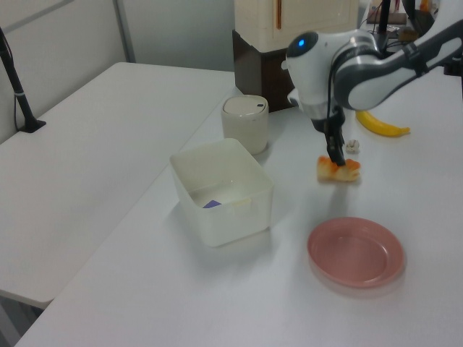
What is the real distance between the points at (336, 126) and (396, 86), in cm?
20.7
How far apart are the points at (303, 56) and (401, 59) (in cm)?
17.7
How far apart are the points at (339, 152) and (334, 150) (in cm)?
1.5
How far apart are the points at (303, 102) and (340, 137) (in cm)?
14.7
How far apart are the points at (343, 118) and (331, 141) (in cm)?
5.8
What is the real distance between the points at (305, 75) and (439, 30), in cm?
24.6
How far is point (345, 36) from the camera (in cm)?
86.2
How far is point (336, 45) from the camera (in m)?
0.853
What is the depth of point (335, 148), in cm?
100.0
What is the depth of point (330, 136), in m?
1.013
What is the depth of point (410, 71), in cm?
78.2
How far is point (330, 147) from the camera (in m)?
1.005
